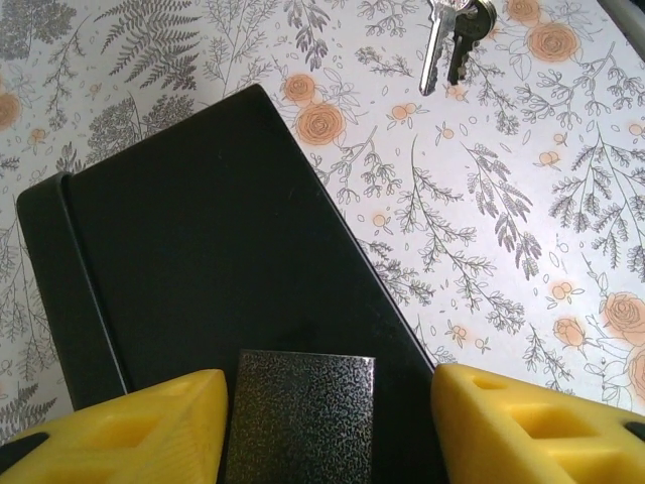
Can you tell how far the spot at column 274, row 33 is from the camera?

0.356 metres

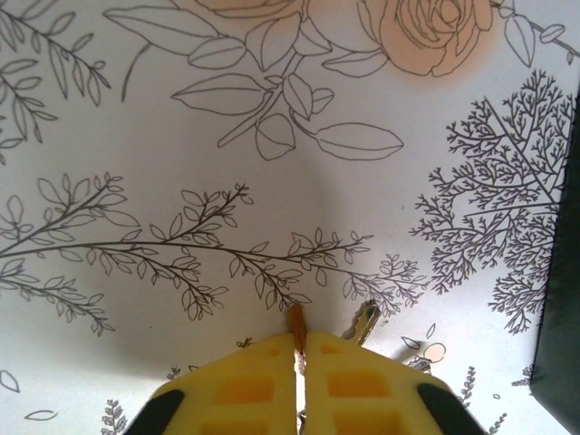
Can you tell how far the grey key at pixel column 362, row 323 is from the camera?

0.095 metres

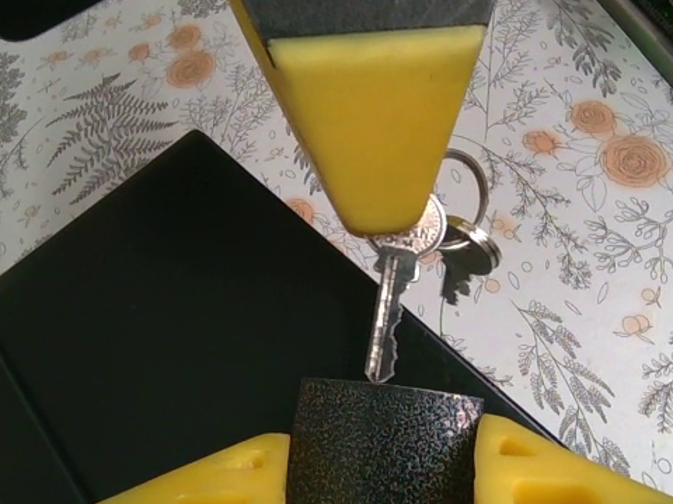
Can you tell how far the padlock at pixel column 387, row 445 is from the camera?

0.086 metres

